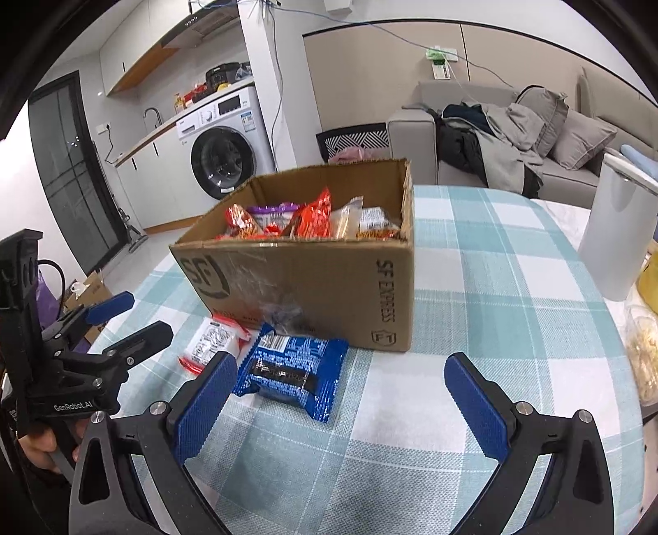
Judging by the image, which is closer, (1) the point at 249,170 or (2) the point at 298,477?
(2) the point at 298,477

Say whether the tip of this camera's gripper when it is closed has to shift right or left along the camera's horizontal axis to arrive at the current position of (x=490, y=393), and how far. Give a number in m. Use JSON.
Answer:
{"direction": "right", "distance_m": 0.053}

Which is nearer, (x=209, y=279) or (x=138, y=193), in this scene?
(x=209, y=279)

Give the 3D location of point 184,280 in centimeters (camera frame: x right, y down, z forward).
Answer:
(-26.4, -0.8, 36.7)

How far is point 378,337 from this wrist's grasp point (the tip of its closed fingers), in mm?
72

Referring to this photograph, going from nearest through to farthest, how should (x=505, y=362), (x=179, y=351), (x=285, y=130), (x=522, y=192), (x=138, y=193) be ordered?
1. (x=505, y=362)
2. (x=179, y=351)
3. (x=522, y=192)
4. (x=285, y=130)
5. (x=138, y=193)

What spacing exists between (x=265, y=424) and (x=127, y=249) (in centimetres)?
300.0

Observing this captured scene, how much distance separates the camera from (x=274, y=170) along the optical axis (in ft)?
4.994

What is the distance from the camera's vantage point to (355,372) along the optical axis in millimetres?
201

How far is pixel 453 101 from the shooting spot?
1352mm

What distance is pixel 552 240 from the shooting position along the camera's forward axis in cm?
28.0

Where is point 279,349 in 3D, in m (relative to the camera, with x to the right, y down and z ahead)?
(-0.050, 0.052, 0.196)

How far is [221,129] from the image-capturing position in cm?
121.9

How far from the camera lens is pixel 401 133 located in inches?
41.80

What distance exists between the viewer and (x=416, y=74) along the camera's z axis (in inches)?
53.11

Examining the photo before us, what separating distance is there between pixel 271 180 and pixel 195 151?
1.564 metres

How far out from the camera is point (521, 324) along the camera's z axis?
0.652 ft

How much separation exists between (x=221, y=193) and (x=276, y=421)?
1.767 metres

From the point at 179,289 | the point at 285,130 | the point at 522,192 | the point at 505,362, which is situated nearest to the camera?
the point at 505,362

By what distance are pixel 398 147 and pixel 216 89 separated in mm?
1375

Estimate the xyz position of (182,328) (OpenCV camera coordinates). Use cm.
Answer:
(-20.5, 5.6, 27.8)

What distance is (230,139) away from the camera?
1.287 m

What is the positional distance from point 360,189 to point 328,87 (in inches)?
76.23

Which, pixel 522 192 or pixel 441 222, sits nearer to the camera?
pixel 441 222

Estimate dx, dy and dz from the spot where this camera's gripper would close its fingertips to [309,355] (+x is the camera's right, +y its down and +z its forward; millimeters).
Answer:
(-26, 18, 60)

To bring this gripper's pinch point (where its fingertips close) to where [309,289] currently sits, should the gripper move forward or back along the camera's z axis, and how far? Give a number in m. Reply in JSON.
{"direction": "forward", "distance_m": 0.047}

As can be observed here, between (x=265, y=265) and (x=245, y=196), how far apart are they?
179 millimetres
